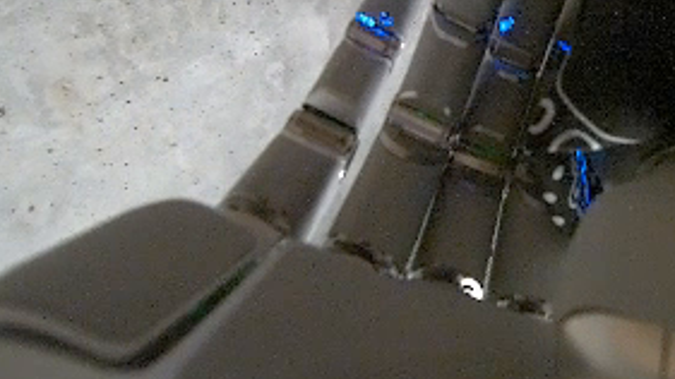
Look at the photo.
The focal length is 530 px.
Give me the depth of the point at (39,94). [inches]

24.3 inches

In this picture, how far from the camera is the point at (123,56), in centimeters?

64.2 centimeters

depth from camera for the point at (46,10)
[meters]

0.566 meters

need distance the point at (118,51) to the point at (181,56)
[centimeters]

6.7 centimeters

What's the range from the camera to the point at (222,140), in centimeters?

82.0 centimeters

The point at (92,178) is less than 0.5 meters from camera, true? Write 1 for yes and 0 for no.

0

